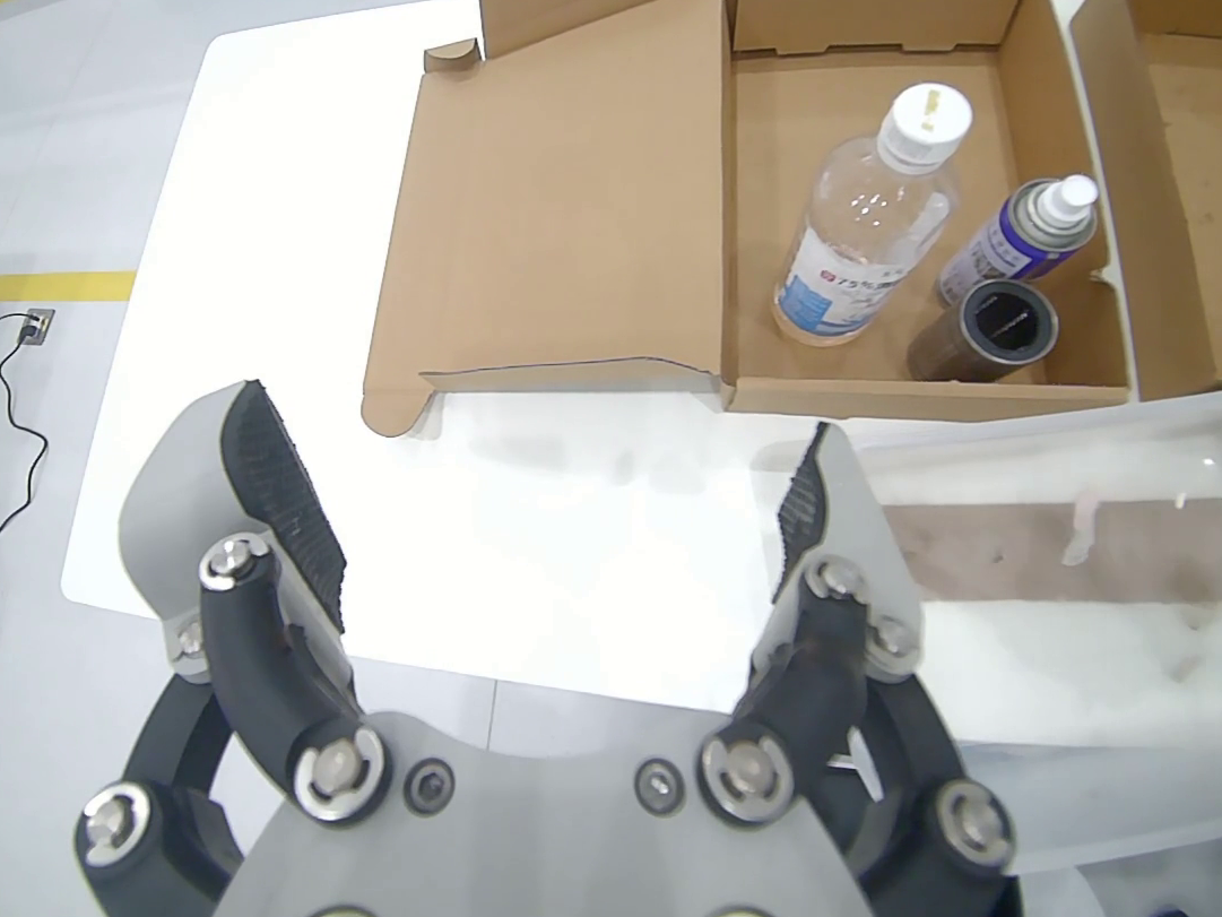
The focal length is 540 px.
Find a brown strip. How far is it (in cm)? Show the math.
Pixel: (1053, 551)
Endpoints: (1061, 600), (1062, 503)
Size in the image = sqrt((1062 - 1061)**2 + (600 - 503)**2) = 97 px
Real size ~ 5.9 cm
Distance = focal length * real size / size in the image = 540 * 5.9 / 97 = 32.8 cm
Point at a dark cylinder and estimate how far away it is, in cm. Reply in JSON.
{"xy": [990, 328], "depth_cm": 29.8}
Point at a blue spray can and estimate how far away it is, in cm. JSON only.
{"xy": [1019, 239], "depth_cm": 27.7}
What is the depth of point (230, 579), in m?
0.074
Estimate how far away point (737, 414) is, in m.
0.373
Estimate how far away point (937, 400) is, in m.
0.294
